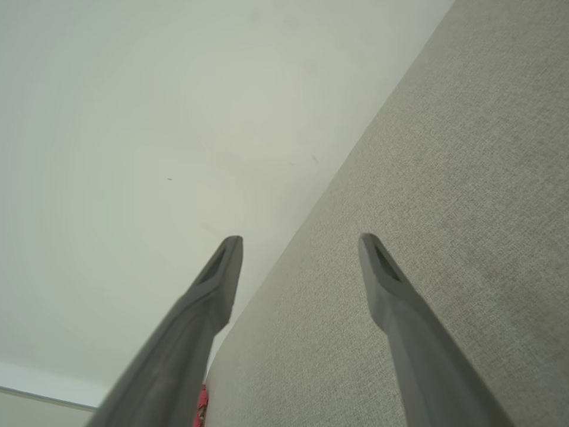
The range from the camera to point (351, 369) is 21.6 cm.
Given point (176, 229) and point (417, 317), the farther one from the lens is point (176, 229).
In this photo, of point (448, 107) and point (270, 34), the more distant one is point (270, 34).
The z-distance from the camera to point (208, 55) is 53.2 cm.
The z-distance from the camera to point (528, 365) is 11.6 cm.
